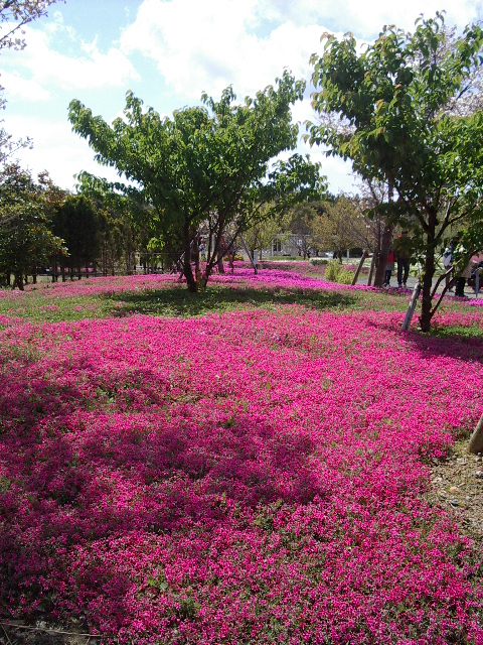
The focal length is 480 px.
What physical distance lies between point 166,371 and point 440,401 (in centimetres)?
348

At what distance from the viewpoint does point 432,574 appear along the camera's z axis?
2.99 meters

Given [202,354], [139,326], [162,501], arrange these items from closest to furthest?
[162,501] < [202,354] < [139,326]

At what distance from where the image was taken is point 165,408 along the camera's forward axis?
5.43 m

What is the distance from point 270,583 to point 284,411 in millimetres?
2512

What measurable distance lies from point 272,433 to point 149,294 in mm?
10720

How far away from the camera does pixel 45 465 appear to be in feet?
13.5

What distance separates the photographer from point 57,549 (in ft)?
10.4

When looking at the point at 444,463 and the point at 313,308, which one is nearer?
the point at 444,463

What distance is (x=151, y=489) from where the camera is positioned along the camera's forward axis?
3873 millimetres

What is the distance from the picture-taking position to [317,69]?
29.1ft

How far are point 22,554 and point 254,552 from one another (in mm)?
1510

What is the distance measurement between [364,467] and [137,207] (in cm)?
1290

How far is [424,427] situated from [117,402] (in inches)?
134

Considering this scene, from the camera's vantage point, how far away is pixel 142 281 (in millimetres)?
20172

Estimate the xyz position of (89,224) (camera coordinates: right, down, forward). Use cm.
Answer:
(-859, -553, 2688)

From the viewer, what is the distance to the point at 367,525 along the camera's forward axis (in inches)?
135

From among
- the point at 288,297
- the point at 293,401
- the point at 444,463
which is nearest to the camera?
the point at 444,463

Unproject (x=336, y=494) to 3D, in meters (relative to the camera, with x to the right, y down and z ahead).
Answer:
(0.76, 1.37, 3.81)

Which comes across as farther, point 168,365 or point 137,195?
point 137,195

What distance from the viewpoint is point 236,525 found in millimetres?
3436

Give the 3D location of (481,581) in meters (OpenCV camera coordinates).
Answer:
(1.53, 1.64, 3.03)

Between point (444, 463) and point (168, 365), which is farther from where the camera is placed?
point (168, 365)
